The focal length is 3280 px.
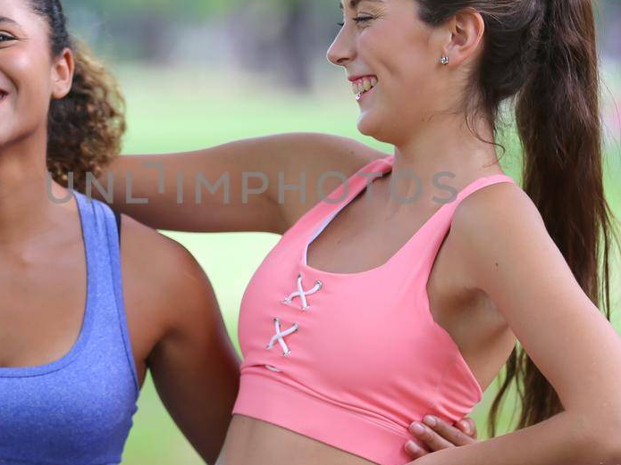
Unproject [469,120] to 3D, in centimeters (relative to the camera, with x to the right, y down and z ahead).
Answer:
(27, -19, 560)

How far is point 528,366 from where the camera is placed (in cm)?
588

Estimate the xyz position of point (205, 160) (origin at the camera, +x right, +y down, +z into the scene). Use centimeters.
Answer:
(-21, -14, 641)

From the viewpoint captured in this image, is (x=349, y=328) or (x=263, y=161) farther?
(x=263, y=161)

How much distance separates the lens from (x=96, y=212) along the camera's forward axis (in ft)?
19.7

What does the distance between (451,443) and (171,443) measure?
38.6 ft

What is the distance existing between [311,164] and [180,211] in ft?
1.47

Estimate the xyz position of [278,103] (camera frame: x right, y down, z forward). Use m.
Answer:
(-0.72, -2.89, 73.71)

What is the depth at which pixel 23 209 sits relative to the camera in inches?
233

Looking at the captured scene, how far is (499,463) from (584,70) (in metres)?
0.98

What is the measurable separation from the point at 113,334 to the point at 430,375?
0.70 m

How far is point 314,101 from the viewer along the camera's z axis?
76166 millimetres

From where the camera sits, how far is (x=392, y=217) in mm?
5516

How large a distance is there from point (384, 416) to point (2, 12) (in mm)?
1080

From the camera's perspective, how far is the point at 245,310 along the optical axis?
5677 millimetres

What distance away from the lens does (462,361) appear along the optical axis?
5255 millimetres

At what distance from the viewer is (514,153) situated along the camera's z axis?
21.7 ft

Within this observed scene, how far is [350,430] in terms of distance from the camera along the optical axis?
5.24m

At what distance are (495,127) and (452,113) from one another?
12 centimetres

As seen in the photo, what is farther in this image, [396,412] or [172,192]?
[172,192]

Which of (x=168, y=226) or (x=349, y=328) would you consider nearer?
(x=349, y=328)
